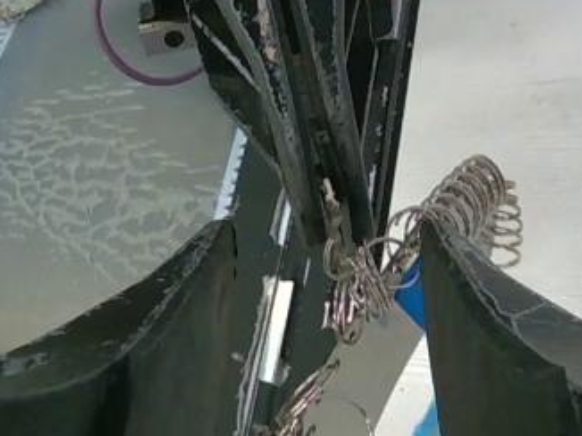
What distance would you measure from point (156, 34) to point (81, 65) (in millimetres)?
528

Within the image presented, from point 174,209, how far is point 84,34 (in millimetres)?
271

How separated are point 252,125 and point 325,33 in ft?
0.149

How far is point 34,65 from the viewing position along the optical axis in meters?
0.736

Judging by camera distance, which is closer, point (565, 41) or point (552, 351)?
point (552, 351)

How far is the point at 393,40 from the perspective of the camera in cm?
54.7

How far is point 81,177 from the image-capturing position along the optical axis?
2.060 ft

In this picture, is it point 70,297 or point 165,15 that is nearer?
point 165,15

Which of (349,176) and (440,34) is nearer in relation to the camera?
(349,176)

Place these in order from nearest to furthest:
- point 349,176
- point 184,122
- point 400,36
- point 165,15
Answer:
point 349,176
point 165,15
point 400,36
point 184,122

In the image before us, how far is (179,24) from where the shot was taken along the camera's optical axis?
210 millimetres

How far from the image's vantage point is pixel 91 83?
68.2cm

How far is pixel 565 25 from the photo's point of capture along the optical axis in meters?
0.488

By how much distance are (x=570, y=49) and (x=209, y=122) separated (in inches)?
11.56

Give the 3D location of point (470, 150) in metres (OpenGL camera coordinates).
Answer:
(0.125, 0.047, -0.478)

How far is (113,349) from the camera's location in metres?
0.083

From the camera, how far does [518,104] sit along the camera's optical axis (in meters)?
0.477

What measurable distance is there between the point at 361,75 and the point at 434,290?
92 mm

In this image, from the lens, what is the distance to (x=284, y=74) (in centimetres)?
15.4

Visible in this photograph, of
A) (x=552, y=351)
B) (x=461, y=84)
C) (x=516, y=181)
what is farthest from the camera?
(x=461, y=84)

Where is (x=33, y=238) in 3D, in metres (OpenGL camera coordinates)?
(-0.221, -0.016, -0.619)

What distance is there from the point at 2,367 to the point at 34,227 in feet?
1.905

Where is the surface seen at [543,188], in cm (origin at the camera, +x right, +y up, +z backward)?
(16.4, 1.9, -44.3)
